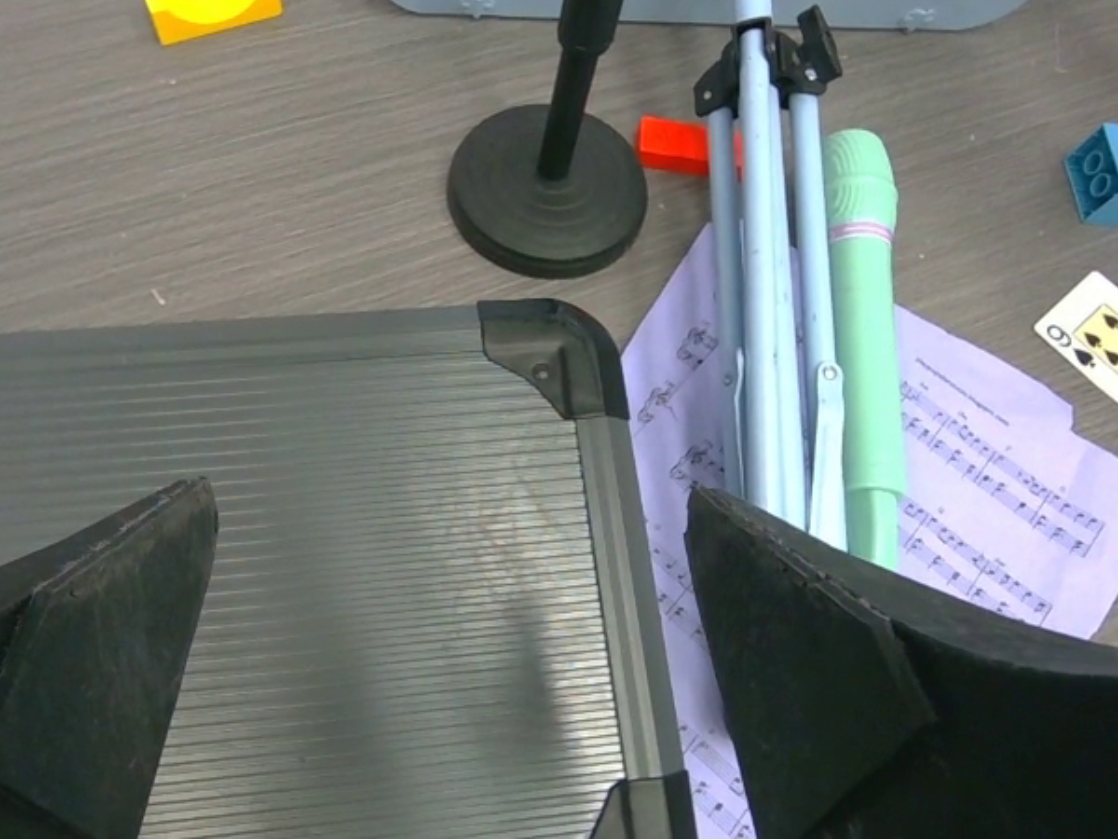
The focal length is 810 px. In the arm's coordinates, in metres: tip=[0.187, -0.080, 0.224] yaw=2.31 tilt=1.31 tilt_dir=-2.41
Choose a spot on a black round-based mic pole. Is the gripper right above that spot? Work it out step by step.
Black round-based mic pole: at (546, 187)
Spot straight below the gripper: (430, 604)
Gap right in the image ~ 0.059 m
Gap up in the image ~ 0.233 m
Image right, in the arm's axes = (cos(yaw), sin(yaw)) = (cos(2.31), sin(2.31)) = (-0.674, 0.739)
Image up, in the arm's axes = (-sin(yaw), cos(yaw)) = (-0.739, -0.674)
Move = gap right * image right + gap up * image up = 0.059 * (-0.674, 0.739) + 0.233 * (-0.739, -0.674) = (-0.212, -0.113) m
Goal = tip + move = (0.187, -0.080) + (-0.212, -0.113) = (-0.025, -0.193) m
Length of the move = sqrt((-0.212)**2 + (-0.113)**2) = 0.240 m
Lined up (within 0.02 m)? 0.240 >= 0.02, so no
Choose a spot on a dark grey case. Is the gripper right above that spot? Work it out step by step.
Dark grey case: at (425, 698)
Spot straight below the gripper: (430, 604)
Gap right in the image ~ -0.002 m
Gap up in the image ~ -0.027 m
Image right, in the arm's axes = (cos(yaw), sin(yaw)) = (cos(2.31), sin(2.31)) = (-0.674, 0.739)
Image up, in the arm's axes = (-sin(yaw), cos(yaw)) = (-0.739, -0.674)
Move = gap right * image right + gap up * image up = -0.002 * (-0.674, 0.739) + (-0.027) * (-0.739, -0.674) = (0.021, 0.017) m
Goal = tip + move = (0.187, -0.080) + (0.021, 0.017) = (0.208, -0.063) m
Length of the move = sqrt(0.021**2 + 0.017**2) = 0.027 m
Lined up (within 0.02 m)? 0.027 >= 0.02, so no
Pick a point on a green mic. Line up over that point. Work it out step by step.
Green mic: at (859, 181)
Spot straight below the gripper: (430, 604)
Gap right in the image ~ 0.217 m
Gap up in the image ~ 0.226 m
Image right, in the arm's axes = (cos(yaw), sin(yaw)) = (cos(2.31), sin(2.31)) = (-0.674, 0.739)
Image up, in the arm's axes = (-sin(yaw), cos(yaw)) = (-0.739, -0.674)
Move = gap right * image right + gap up * image up = 0.217 * (-0.674, 0.739) + 0.226 * (-0.739, -0.674) = (-0.313, 0.008) m
Goal = tip + move = (0.187, -0.080) + (-0.313, 0.008) = (-0.126, -0.072) m
Length of the move = sqrt((-0.313)**2 + 0.008**2) = 0.313 m
Lined up already (within 0.02 m)? 0.313 >= 0.02, so no
